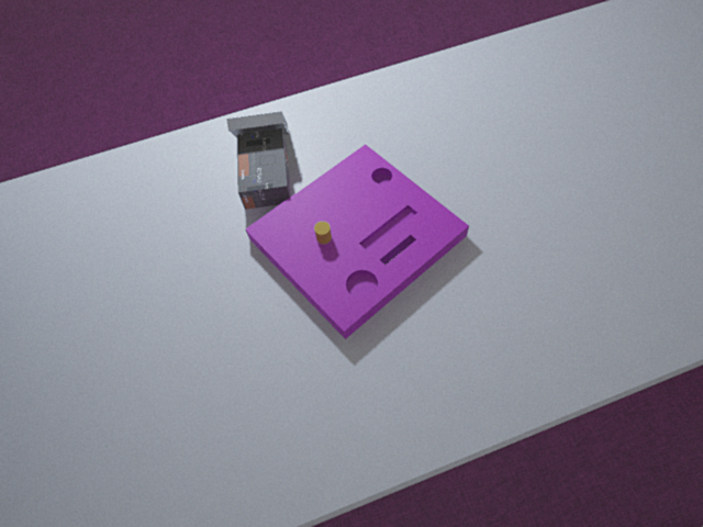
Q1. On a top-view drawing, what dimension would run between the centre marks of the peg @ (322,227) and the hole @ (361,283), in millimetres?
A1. 80 mm

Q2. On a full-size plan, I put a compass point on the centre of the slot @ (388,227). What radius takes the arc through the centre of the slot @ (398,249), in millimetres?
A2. 33 mm

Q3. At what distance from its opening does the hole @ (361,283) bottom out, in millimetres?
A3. 9 mm

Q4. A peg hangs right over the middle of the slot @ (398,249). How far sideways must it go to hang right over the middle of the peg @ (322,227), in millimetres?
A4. 92 mm

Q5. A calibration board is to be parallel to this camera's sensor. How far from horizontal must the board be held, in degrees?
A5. 30 deg

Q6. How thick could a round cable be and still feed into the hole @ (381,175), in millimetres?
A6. 28 mm

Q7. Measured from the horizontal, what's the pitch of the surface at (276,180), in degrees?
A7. 1 deg

